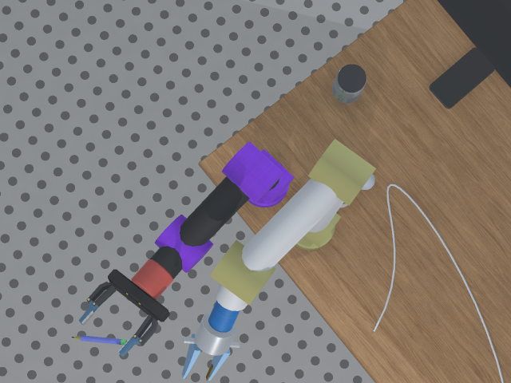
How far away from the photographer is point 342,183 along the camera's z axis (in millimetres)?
2673

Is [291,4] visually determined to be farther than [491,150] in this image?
Yes

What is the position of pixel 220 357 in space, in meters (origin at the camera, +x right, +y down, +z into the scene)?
(-0.066, 0.315, 2.944)

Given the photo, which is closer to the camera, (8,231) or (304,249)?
(304,249)

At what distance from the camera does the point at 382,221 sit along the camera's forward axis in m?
3.430

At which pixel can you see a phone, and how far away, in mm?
[461, 77], 3481 mm

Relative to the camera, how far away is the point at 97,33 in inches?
172.07

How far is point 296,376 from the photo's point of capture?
13.930 ft

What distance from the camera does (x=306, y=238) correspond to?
3.380m

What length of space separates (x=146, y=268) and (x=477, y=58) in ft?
3.069

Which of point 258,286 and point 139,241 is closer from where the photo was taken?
point 258,286

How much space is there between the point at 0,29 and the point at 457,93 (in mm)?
1487

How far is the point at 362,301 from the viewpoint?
340.0 cm

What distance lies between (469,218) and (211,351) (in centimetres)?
81.3

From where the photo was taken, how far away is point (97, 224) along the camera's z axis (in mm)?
4286

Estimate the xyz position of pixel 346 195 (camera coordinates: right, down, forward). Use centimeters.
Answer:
(15.7, 0.6, 268.2)

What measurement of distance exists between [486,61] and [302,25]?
1007 millimetres

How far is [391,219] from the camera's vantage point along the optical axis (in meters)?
3.427
